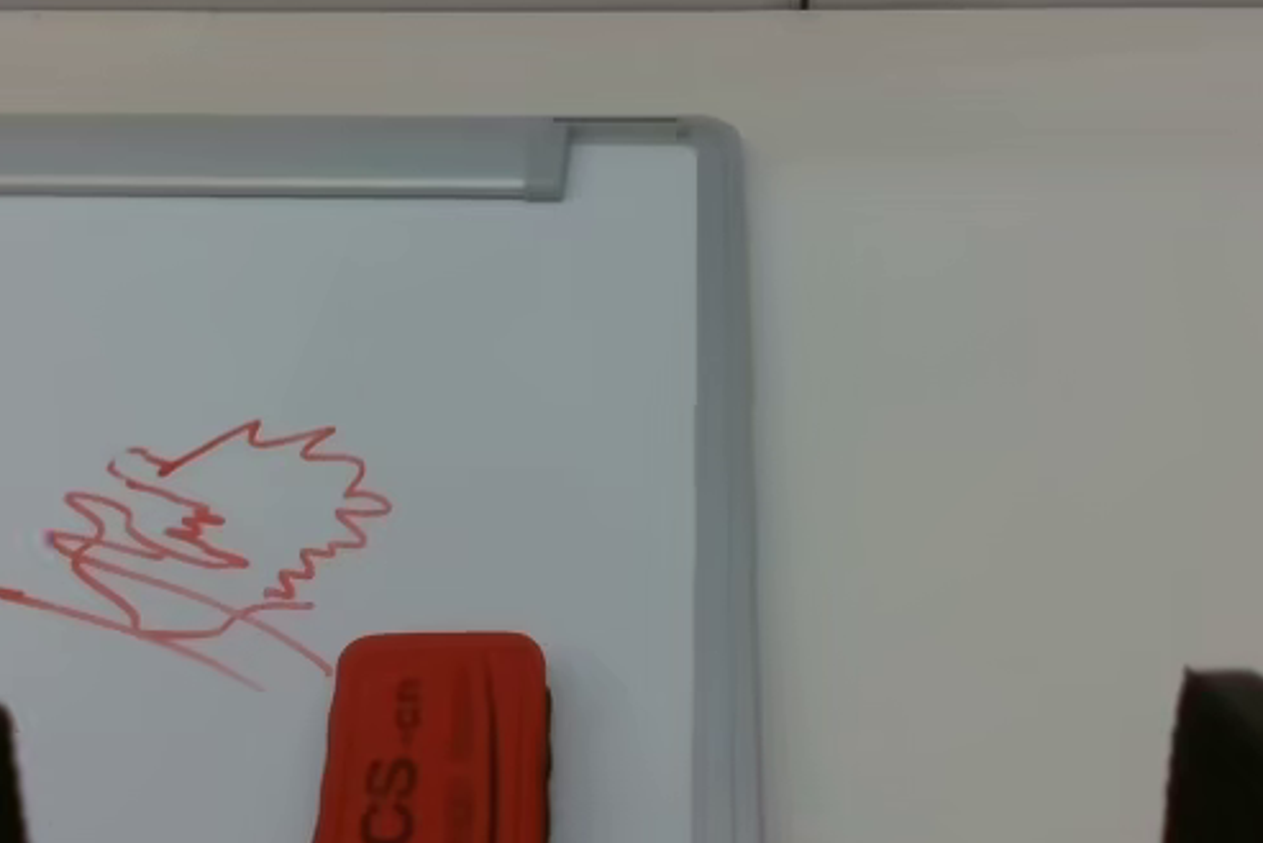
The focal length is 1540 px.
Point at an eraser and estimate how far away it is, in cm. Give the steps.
Position in the image: (423, 800)
Opposite edges: (321, 804), (549, 804)
Size in pixels = 549 − 321 = 228 px
True size ≈ 5.5 cm
Depth = focal length × true size / size in pixels = 1540 × 5.5 / 228 = 37.1 cm
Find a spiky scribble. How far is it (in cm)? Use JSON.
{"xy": [216, 531], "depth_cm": 46.5}
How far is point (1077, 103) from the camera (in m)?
0.59
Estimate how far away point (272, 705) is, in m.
0.42
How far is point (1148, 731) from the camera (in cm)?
40.3
